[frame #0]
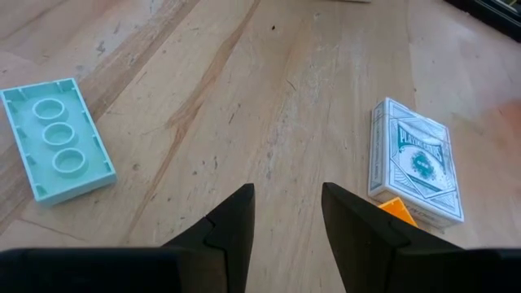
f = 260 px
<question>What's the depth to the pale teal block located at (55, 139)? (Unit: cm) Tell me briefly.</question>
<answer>Estimated at 12.8 centimeters.</answer>
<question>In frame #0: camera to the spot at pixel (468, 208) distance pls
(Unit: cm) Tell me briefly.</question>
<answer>Somewhere near 21.7 centimeters.</answer>
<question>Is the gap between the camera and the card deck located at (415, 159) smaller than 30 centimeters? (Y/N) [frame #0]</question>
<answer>Y</answer>
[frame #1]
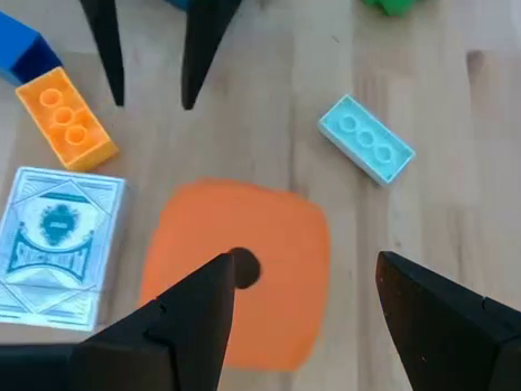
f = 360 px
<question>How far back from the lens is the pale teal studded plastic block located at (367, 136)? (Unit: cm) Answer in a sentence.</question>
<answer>That's 25.2 centimeters.</answer>
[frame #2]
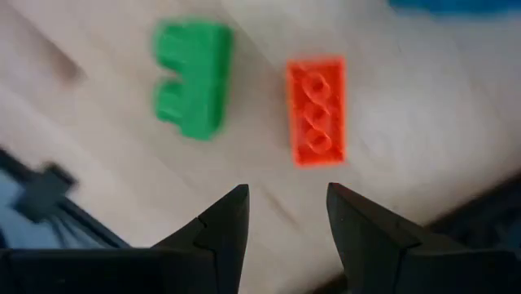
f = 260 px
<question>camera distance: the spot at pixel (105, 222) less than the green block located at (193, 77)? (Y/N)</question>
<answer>N</answer>
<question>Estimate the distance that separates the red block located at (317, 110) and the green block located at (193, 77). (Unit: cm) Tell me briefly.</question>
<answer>Around 7.3 centimeters, point to point.</answer>
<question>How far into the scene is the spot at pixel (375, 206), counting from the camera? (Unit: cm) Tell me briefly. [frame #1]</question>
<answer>24.9 centimeters from the camera.</answer>
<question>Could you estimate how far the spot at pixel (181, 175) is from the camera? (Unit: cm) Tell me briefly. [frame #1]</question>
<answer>About 24.8 centimeters from the camera.</answer>
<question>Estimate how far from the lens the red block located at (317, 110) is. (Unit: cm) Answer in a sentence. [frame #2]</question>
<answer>The camera is 15.6 centimeters from the red block located at (317, 110).</answer>
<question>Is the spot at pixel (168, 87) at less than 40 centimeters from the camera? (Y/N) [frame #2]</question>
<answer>Y</answer>
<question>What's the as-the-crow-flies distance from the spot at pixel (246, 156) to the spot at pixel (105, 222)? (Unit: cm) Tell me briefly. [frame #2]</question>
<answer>Approximately 13.3 centimeters.</answer>
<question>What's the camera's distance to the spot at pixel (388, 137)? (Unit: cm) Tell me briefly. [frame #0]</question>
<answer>19.8 centimeters, roughly.</answer>
